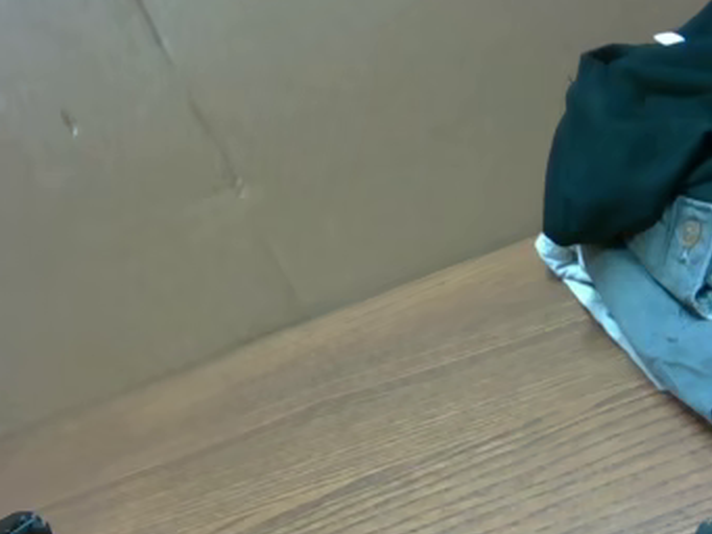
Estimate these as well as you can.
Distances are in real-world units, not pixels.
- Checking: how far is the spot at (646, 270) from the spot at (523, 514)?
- 0.156 m
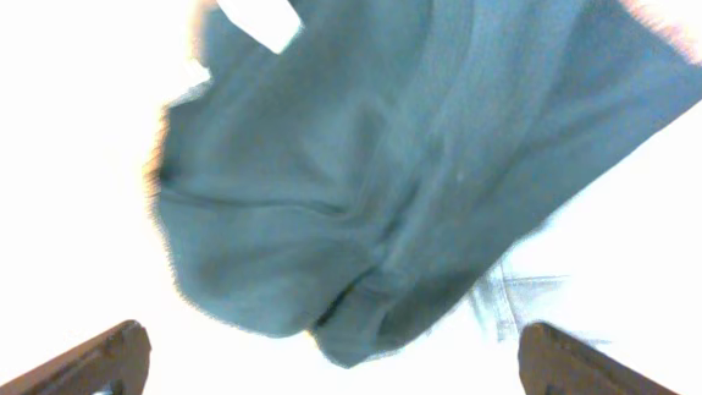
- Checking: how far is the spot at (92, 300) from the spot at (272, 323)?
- 0.229 m
